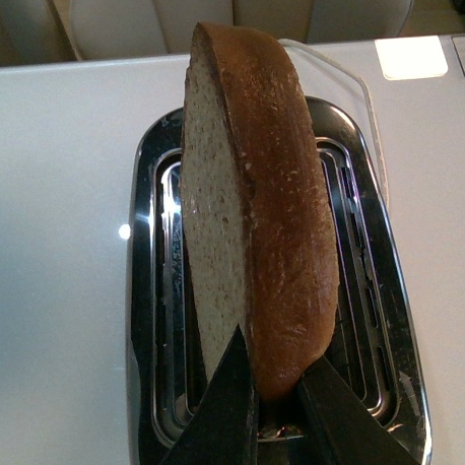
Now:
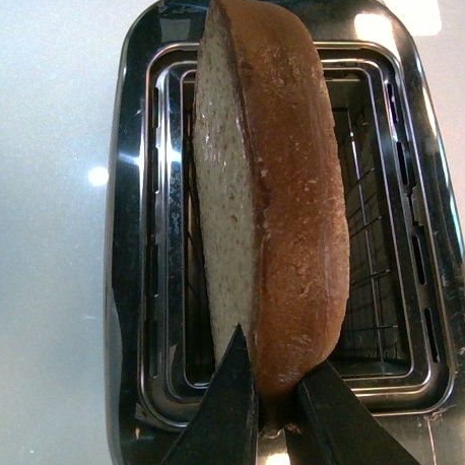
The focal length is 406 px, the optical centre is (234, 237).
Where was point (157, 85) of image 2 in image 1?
[162, 181]
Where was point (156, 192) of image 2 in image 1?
[163, 264]
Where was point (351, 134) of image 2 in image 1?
hidden
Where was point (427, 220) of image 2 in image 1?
[374, 276]
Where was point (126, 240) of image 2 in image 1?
[141, 303]
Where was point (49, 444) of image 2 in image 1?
out of view
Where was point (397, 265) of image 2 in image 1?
[352, 312]
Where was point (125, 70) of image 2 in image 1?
[138, 173]
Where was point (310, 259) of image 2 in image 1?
moved
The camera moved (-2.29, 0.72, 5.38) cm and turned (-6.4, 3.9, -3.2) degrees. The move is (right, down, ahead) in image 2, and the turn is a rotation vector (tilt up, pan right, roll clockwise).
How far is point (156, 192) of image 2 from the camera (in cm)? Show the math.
Match in image 1: (163, 264)
Lens distortion: small
Corrected for the turn = (163, 264) rotated by (6.4, -3.9, 3.2) degrees = (134, 214)
Parallax in x = 134 - 156 = -22 px
Pixels from centre = 134 - 234 = -100 px
Depth = (focal length · move right - pixels from centre · move ahead) / parallax = (406 · (-2.29) - (-100) · 5.38) / (-22) = (-929.74 - (-538)) / (-22) = -391.74 / (-22) = 17.8 cm
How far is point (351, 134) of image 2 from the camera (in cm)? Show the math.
Match in image 1: hidden, so can't triangulate
Depth ≈ 21.8 cm
